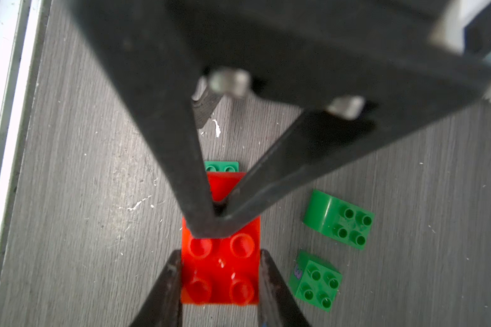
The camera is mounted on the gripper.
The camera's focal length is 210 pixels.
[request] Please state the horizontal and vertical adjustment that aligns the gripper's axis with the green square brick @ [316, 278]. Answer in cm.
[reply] 8 cm right and 9 cm down
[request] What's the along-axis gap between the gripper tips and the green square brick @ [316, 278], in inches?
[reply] about 2 in
